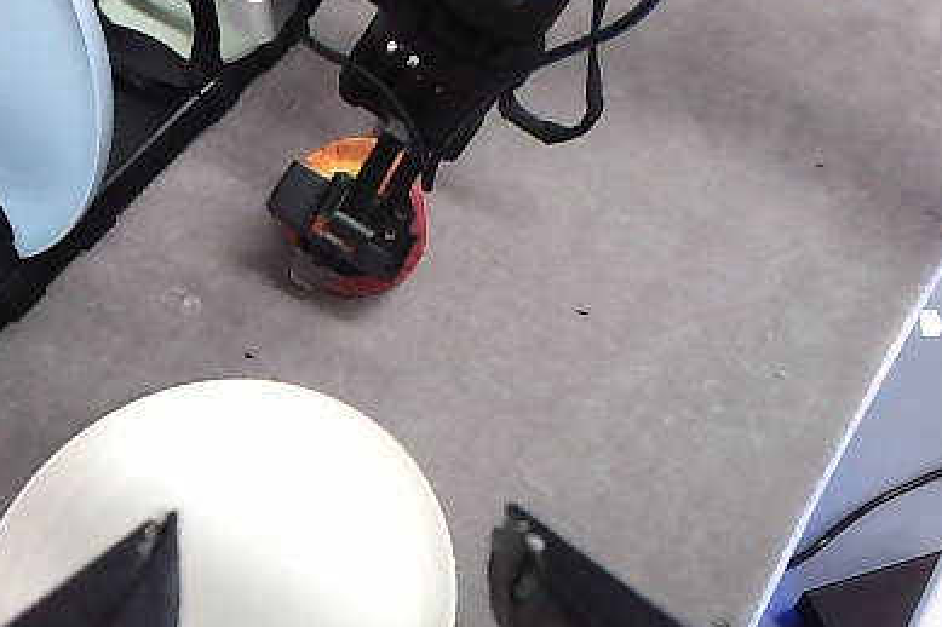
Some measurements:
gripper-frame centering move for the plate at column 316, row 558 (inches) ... 0.4 to the left / 7.7 down
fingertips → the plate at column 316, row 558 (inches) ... 14.2
